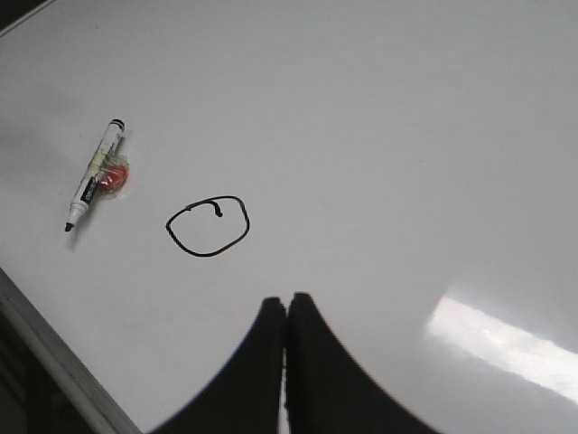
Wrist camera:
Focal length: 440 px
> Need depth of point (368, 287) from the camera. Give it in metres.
0.318 metres
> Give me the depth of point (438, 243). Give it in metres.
0.324 metres
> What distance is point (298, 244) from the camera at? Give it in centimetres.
35.0 centimetres
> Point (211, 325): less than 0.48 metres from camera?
yes
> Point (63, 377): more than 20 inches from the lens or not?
no
